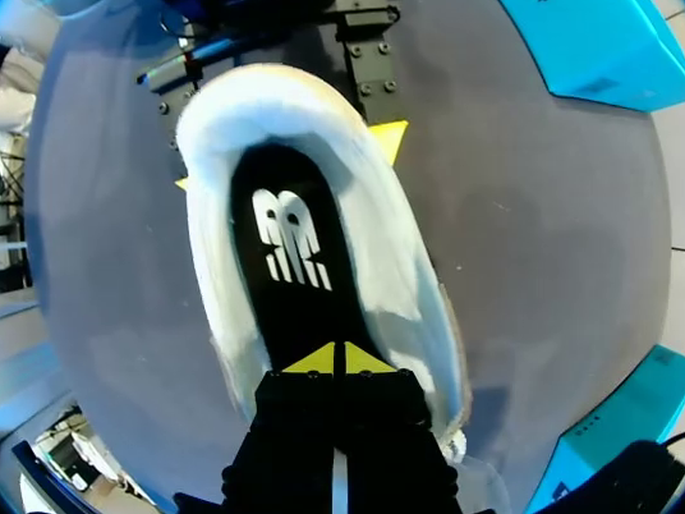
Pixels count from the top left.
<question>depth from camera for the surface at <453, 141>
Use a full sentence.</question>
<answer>The distance from the camera to the surface at <453, 141> comes out to 16.5 cm.</answer>
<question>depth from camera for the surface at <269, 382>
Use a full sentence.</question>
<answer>The distance from the camera to the surface at <269, 382> comes out to 7.8 cm.</answer>
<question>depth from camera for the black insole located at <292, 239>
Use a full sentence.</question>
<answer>The distance from the camera to the black insole located at <292, 239> comes out to 12.7 cm.</answer>
